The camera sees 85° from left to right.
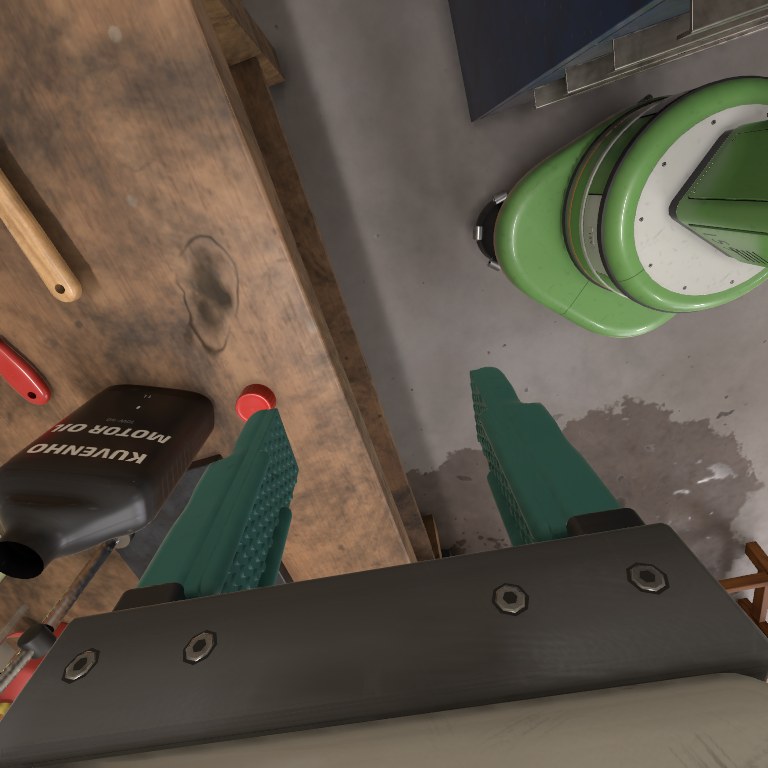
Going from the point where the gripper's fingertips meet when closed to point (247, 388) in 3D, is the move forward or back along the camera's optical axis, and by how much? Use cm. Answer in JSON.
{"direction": "forward", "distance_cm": 29.7}

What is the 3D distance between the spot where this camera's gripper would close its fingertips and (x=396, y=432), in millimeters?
1371

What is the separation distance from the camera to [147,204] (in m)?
0.380

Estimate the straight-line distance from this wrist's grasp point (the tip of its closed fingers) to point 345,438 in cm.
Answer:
34.2

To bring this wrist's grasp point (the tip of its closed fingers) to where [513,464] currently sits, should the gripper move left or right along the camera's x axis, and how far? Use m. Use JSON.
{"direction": "right", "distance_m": 0.031}

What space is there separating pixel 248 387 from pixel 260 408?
2.7 centimetres

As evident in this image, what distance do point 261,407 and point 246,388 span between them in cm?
2.8

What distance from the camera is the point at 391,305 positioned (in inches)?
51.87

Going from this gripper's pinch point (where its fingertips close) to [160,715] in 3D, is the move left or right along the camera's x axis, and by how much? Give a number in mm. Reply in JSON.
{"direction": "left", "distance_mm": 26}

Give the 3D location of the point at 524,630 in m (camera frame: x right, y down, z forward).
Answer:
(0.017, 0.030, 0.052)

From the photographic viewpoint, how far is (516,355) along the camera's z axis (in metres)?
1.398

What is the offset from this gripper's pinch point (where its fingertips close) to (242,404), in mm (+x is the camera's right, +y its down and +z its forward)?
(-147, 8, 290)

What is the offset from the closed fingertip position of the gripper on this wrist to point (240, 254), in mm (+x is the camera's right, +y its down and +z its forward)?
(-135, -137, 247)

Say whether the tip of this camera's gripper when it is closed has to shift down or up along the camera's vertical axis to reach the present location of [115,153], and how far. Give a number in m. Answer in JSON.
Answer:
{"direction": "up", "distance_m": 0.212}

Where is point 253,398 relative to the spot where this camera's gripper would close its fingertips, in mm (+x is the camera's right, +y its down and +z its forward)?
(-135, 1, 287)

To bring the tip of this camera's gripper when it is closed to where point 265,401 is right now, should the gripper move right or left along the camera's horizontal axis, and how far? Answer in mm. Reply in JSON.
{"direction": "left", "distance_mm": 123}

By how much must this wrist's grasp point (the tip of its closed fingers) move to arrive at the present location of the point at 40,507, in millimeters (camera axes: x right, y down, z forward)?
(-235, 71, 137)

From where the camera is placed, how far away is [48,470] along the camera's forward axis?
0.316 metres

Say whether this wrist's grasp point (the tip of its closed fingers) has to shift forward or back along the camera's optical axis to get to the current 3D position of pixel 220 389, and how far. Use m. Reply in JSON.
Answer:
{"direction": "forward", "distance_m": 0.306}

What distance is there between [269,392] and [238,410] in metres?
0.037
